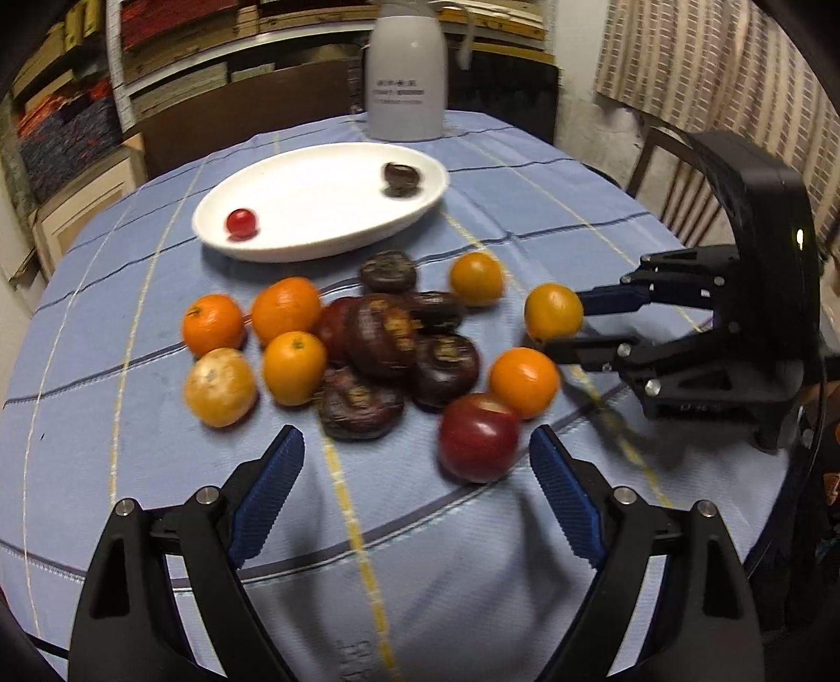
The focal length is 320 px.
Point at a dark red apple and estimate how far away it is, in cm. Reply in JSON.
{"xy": [334, 316], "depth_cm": 16.9}
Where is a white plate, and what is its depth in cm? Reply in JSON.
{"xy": [319, 202], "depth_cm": 30.1}
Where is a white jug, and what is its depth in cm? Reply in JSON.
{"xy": [400, 76], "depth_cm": 36.9}
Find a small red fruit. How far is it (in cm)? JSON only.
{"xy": [240, 223], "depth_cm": 24.0}
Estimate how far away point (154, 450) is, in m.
0.141
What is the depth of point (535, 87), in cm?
111.5
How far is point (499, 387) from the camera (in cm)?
15.3
